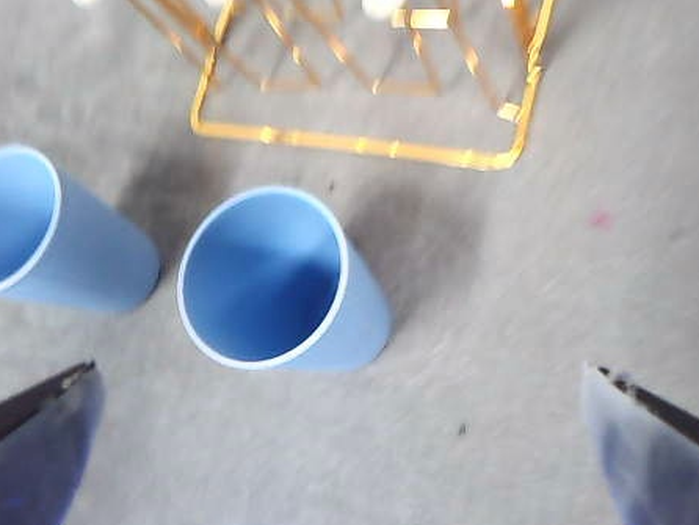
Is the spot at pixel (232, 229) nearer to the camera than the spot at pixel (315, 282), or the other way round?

the spot at pixel (232, 229)

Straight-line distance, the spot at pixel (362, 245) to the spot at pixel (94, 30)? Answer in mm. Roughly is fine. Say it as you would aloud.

two hundred ninety-four millimetres

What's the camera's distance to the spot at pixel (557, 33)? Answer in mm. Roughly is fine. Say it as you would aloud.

four hundred eight millimetres

